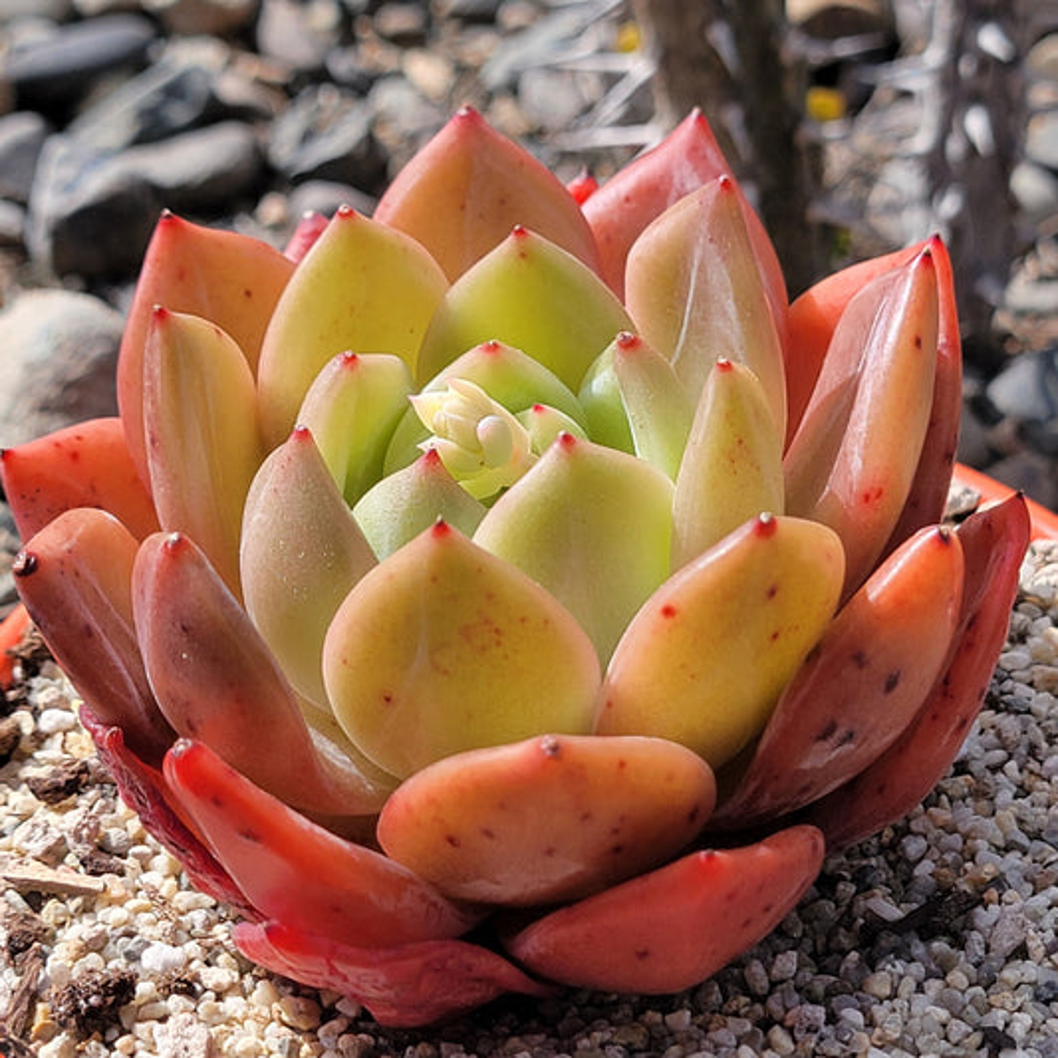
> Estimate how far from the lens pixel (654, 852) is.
Pixel (654, 852) sits about 0.226 m away.
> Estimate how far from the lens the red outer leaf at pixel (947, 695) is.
The red outer leaf at pixel (947, 695) sits about 0.235 m away.
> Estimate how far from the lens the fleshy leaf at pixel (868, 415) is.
The fleshy leaf at pixel (868, 415) sits about 0.234 m away.
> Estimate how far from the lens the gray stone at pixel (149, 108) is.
The gray stone at pixel (149, 108) sits about 0.611 m away.
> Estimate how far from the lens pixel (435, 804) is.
Pixel (435, 804) sits about 0.217 m away.
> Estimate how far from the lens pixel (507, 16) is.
Pixel (507, 16) sits about 0.680 m away.
